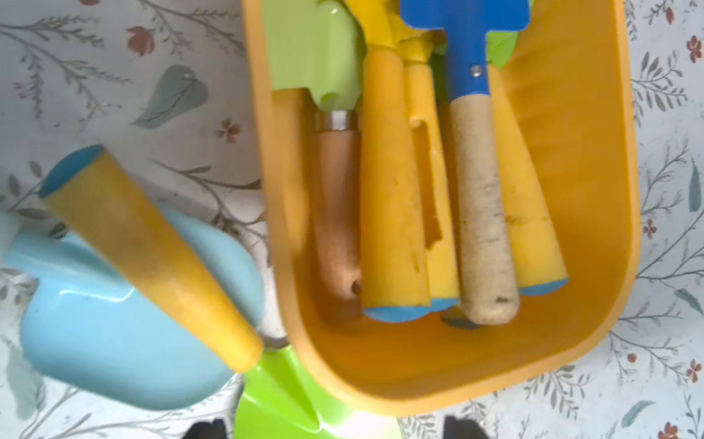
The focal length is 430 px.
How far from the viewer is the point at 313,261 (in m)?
0.20

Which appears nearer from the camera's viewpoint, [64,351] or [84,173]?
[84,173]

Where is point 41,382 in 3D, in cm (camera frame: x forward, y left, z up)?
(16.6, 12.2, -5.9)

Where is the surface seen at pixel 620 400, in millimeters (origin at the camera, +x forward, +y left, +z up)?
(291, -168, -106)

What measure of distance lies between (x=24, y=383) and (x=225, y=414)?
3.15 inches

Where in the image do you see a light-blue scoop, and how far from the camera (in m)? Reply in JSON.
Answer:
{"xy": [124, 320], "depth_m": 0.173}

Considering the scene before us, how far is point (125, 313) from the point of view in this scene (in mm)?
174

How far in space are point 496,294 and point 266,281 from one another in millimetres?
99

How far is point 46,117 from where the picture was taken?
0.533ft

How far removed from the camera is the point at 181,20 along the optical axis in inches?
7.09

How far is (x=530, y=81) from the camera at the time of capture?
22.8cm

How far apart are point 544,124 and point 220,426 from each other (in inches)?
7.93

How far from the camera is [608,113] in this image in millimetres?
197

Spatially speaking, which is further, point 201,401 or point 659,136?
point 659,136

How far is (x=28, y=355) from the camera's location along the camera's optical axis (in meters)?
0.15

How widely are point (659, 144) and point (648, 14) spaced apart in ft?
0.26

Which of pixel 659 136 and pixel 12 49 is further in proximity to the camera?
pixel 659 136

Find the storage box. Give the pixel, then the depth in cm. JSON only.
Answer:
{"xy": [575, 112], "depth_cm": 21.0}

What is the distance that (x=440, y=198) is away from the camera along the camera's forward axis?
0.18 metres
